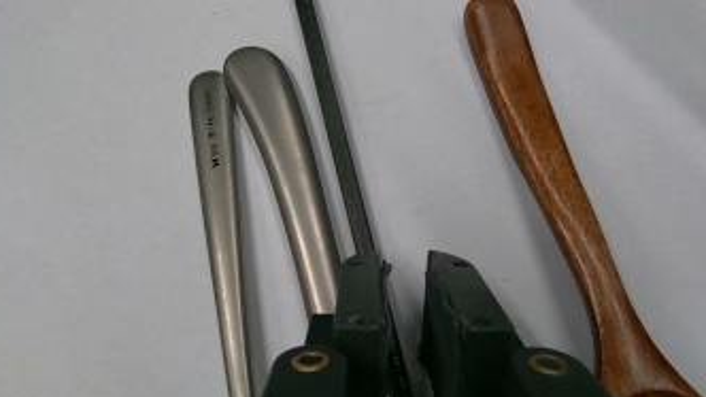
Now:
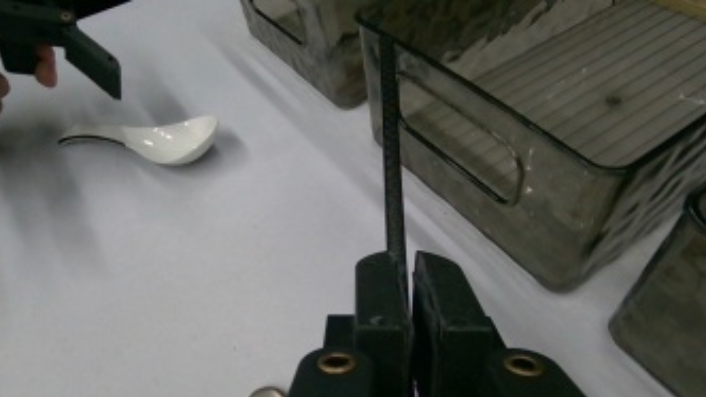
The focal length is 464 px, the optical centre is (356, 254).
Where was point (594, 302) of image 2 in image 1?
out of view
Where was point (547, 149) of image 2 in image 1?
out of view
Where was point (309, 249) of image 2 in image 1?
out of view
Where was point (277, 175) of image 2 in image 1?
out of view
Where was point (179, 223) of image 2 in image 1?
out of view
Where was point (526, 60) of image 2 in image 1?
out of view
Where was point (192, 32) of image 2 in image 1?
out of view
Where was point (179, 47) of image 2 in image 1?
out of view
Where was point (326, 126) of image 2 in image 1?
out of view
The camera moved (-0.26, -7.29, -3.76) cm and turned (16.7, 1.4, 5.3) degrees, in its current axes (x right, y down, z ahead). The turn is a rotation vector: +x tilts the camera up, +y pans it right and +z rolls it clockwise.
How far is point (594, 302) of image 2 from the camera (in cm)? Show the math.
Same point in image 1: out of view, so can't triangulate
Estimated depth: about 20.2 cm
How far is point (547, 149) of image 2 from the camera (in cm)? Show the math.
Same point in image 1: out of view, so can't triangulate
Estimated depth: about 16.1 cm
